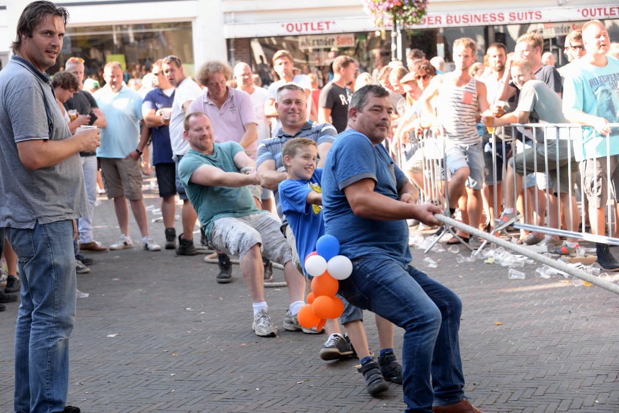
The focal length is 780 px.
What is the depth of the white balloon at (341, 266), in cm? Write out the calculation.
Endpoints: (326, 267), (352, 267)
True size ≈ 13.3 cm
Size in the image = 352 − 326 = 26 px
Depth = focal length × true size / size in the image = 780 × 13.3 / 26 = 399.0 cm
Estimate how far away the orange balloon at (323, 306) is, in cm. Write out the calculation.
Endpoints: (323, 295), (323, 319)
True size ≈ 12.7 cm
Size in the image = 319 − 295 = 24 px
Depth = focal length × true size / size in the image = 780 × 12.7 / 24 = 412.8 cm
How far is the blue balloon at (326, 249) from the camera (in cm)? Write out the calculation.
Endpoints: (327, 234), (327, 261)
True size ≈ 14.1 cm
Size in the image = 261 − 234 = 27 px
Depth = focal length × true size / size in the image = 780 × 14.1 / 27 = 407.3 cm
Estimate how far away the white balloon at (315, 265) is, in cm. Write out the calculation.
Endpoints: (304, 265), (327, 265)
True size ≈ 11.7 cm
Size in the image = 327 − 304 = 23 px
Depth = focal length × true size / size in the image = 780 × 11.7 / 23 = 396.8 cm
